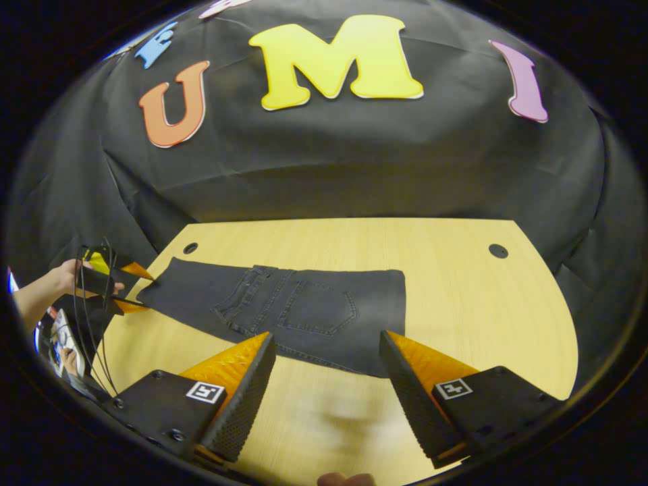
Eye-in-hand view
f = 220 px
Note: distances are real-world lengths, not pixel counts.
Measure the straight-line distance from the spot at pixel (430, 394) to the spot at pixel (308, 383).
26.1 cm
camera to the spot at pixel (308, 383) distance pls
26.1 cm
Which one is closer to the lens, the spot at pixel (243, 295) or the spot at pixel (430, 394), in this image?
the spot at pixel (430, 394)
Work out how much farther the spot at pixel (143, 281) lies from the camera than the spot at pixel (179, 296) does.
7.1 cm
